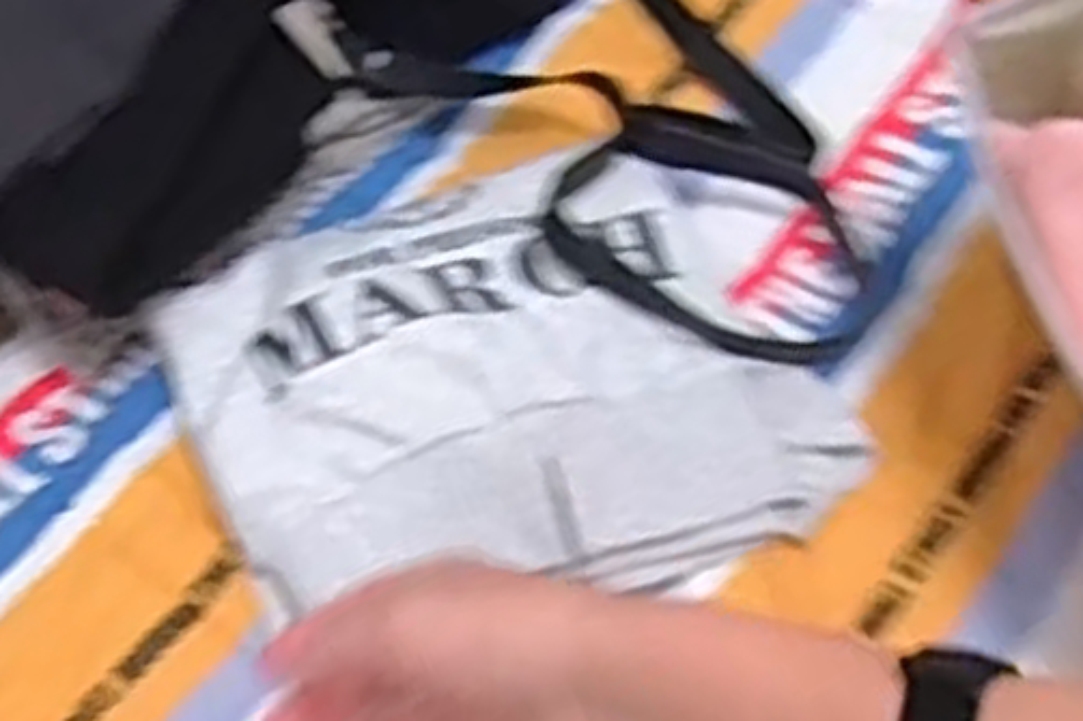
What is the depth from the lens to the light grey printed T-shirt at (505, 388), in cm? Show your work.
Edge pixels: (246, 563), (838, 388)
Physical size across the line of sight ~ 27.9 cm
Apparent size = sqrt((838 - 246)**2 + (563 - 388)**2) = 617 px
Focal length ~ 1640 px
Depth = focal length * physical size / apparent size = 1640 * 27.9 / 617 = 74.2 cm
